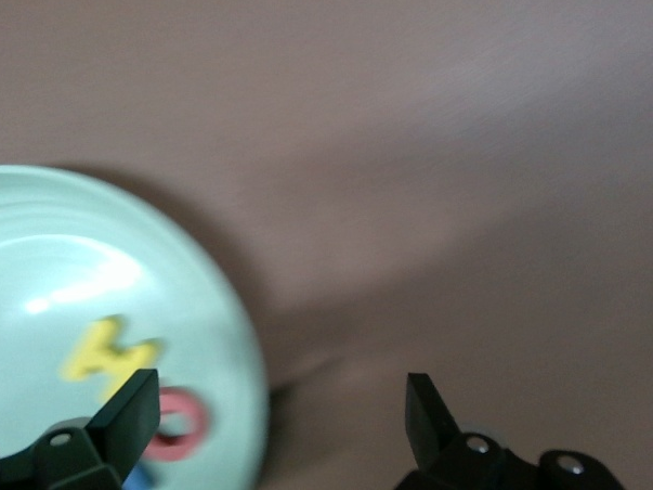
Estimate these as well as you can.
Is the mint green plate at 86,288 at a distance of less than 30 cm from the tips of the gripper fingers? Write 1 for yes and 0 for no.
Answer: 1
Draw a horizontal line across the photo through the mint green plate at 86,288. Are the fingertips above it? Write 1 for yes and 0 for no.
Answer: 0
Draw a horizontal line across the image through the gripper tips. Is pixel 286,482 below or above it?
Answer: below
